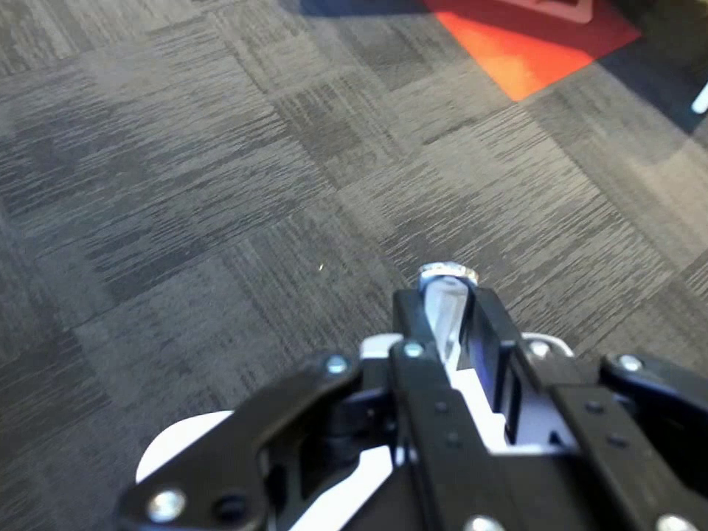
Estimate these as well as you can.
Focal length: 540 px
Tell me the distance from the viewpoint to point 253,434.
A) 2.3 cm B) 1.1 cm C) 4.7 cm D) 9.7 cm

D

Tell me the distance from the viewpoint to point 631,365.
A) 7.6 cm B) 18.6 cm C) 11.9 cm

C

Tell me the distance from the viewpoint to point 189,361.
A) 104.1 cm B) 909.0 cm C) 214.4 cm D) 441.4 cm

A

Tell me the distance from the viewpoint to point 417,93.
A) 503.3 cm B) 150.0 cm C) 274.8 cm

B

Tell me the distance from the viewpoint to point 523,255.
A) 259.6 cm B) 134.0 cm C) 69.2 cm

B

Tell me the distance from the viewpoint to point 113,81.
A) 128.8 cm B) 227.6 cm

A

